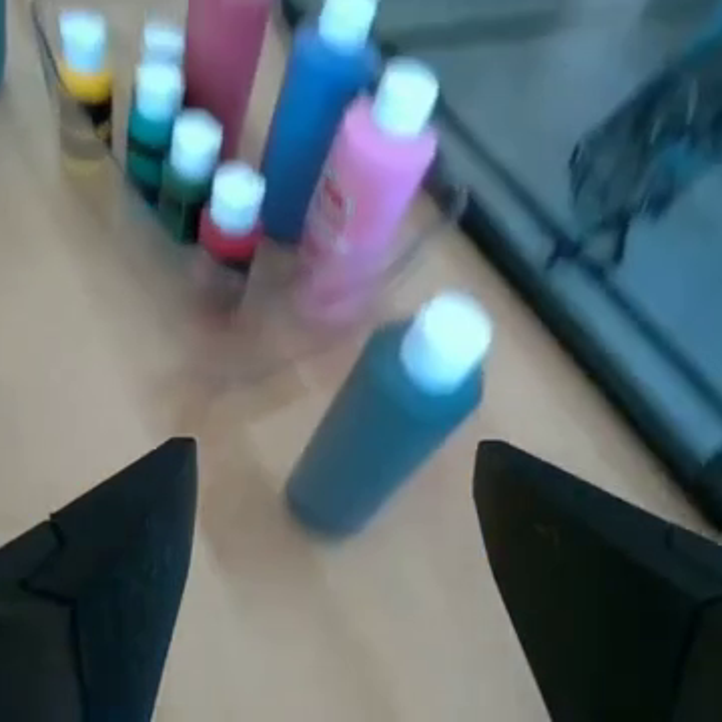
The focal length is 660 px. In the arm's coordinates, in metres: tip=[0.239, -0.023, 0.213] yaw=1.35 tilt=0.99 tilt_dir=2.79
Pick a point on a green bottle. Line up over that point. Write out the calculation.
Green bottle: at (197, 131)
Where the gripper would land: (203, 686)
Gap right in the picture ≈ -0.032 m
Gap up in the picture ≈ 0.251 m
Picture right, in the arm's axes = (cos(yaw), sin(yaw)) = (cos(1.35), sin(1.35)) = (0.219, 0.976)
Picture up, in the arm's axes = (-sin(yaw), cos(yaw)) = (-0.976, 0.219)
Move = gap right × picture right + gap up × picture up = -0.032 × (0.219, 0.976) + 0.251 × (-0.976, 0.219) = (-0.252, 0.024) m
Target = tip + move = (0.239, -0.023) + (-0.252, 0.024) = (-0.013, 0.001) m
Length of the move = √((-0.252)² + 0.024²) = 0.253 m
Already lined up (within 0.02 m)? 0.253 ≥ 0.02, so no
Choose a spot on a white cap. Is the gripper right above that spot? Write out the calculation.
White cap: at (448, 337)
Where the gripper would land: (203, 686)
Gap right in the picture ≈ 0.064 m
Gap up in the picture ≈ 0.089 m
Picture right, in the arm's axes = (cos(yaw), sin(yaw)) = (cos(1.35), sin(1.35)) = (0.219, 0.976)
Picture up, in the arm's axes = (-sin(yaw), cos(yaw)) = (-0.976, 0.219)
Move = gap right × picture right + gap up × picture up = 0.064 × (0.219, 0.976) + 0.089 × (-0.976, 0.219) = (-0.073, 0.082) m
Target = tip + move = (0.239, -0.023) + (-0.073, 0.082) = (0.166, 0.059) m
Length of the move = √((-0.073)² + 0.082²) = 0.110 m
Lined up (within 0.02 m)? 0.110 ≥ 0.02, so no
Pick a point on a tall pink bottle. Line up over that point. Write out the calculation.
Tall pink bottle: at (215, 93)
Where the gripper would land: (203, 686)
Gap right in the picture ≈ -0.024 m
Gap up in the picture ≈ 0.336 m
Picture right, in the arm's axes = (cos(yaw), sin(yaw)) = (cos(1.35), sin(1.35)) = (0.219, 0.976)
Picture up, in the arm's axes = (-sin(yaw), cos(yaw)) = (-0.976, 0.219)
Move = gap right × picture right + gap up × picture up = -0.024 × (0.219, 0.976) + 0.336 × (-0.976, 0.219) = (-0.333, 0.050) m
Target = tip + move = (0.239, -0.023) + (-0.333, 0.050) = (-0.094, 0.027) m
Length of the move = √((-0.333)² + 0.050²) = 0.337 m
Already lined up (within 0.02 m)? 0.337 ≥ 0.02, so no
